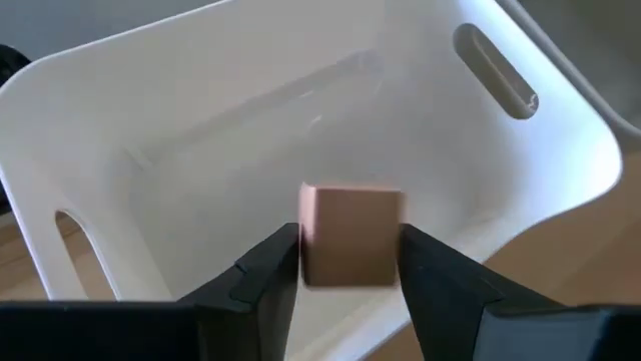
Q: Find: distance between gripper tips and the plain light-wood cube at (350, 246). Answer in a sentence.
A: The plain light-wood cube at (350, 246) lies roughly 0.7 in from the fingertips.
